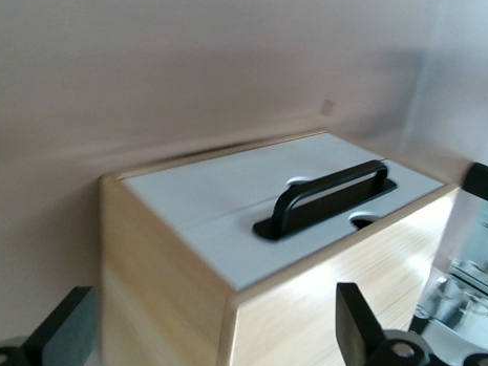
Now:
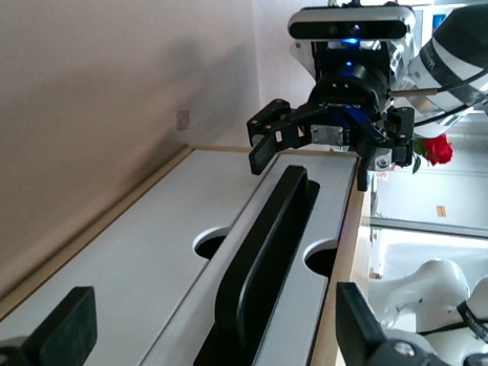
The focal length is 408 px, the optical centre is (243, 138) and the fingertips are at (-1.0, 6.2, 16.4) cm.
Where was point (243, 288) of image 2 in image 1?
[294, 199]
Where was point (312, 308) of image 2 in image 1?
[334, 236]
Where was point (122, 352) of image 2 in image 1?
[221, 205]
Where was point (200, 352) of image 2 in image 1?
[260, 222]
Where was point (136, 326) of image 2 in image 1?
[234, 199]
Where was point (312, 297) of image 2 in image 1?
[339, 233]
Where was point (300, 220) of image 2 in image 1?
[364, 197]
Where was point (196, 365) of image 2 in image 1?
[255, 225]
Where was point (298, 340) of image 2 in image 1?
[315, 242]
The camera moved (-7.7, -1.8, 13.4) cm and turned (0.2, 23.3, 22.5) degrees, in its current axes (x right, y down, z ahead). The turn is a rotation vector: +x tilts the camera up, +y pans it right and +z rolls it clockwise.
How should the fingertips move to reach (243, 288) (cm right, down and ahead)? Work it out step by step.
Match in image 1: (294, 199)
Lens distortion: small
Without the rotation = (294, 199) rotated by (-0.2, -23.3, -22.5) degrees = (150, 210)
Parallax in x = 150 - 243 = -93 px
Pixels from centre = 150 - 243 = -93 px
Depth = (focal length * move right - pixels from centre * move ahead) / parallax = (408 * (-7.7) - (-93) * 13.4) / (-93) = (-3141.6 - (-1246.2)) / (-93) = -1895.4 / (-93) = 20.4 cm
Right of the camera = (x - centre x) * depth / focal length = (243 - 243) * 20.4 / 408 = 0.0 cm
Down from the camera = (y - centre y) * depth / focal length = (288 - 138) * 20.4 / 408 = 7.5 cm
From the fingertips = (right, down, depth) - fingertips = (0.0, 7.5, 20.4) - (-1.0, 6.2, 16.4) = (1.0, 1.3, 4.0) cm
Between the fingers? no
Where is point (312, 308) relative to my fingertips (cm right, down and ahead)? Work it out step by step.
Match in image 1: (334, 236)
Lens distortion: small
Without the rotation = (334, 236) rotated by (-0.2, -23.3, -22.5) degrees = (200, 226)
Parallax in x = 200 - 312 = -112 px
Pixels from centre = 200 - 243 = -43 px
Depth = (focal length * move right - pixels from centre * move ahead) / parallax = (408 * (-7.7) - (-43) * 13.4) / (-112) = (-3141.6 - (-576.2)) / (-112) = -2565.4 / (-112) = 22.9 cm
Right of the camera = (x - centre x) * depth / focal length = (312 - 243) * 22.9 / 408 = 3.9 cm
Down from the camera = (y - centre y) * depth / focal length = (308 - 138) * 22.9 / 408 = 9.5 cm
From the fingertips = (right, down, depth) - fingertips = (3.9, 9.5, 22.9) - (-1.0, 6.2, 16.4) = (4.9, 3.3, 6.5) cm
Between the fingers? no
